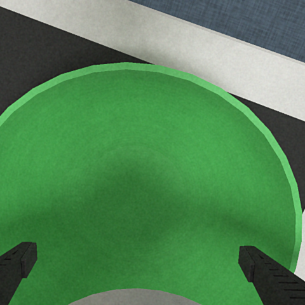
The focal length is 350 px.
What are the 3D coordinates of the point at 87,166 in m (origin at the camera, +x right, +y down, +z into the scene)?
(-0.043, 0.009, 0.225)

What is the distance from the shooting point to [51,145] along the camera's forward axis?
0.205 metres

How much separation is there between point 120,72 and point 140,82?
0.84 inches

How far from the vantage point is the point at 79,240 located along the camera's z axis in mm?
232

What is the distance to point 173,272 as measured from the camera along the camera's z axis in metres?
0.230

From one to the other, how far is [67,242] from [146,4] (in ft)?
2.653

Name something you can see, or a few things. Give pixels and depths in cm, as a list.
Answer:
- bowl (130, 188): 22.9 cm

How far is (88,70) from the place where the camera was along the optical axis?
15.1 cm

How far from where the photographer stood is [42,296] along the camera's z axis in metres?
0.205

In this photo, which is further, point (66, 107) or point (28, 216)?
point (28, 216)

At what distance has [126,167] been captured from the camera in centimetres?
22.6

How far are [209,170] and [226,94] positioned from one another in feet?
0.245

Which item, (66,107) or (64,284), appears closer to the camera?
(66,107)

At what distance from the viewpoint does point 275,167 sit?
0.556 ft

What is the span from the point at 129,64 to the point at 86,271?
145mm

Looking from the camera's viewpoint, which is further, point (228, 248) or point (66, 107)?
point (228, 248)

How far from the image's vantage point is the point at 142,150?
0.223 m

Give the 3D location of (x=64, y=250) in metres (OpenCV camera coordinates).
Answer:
(-0.058, 0.065, 0.225)
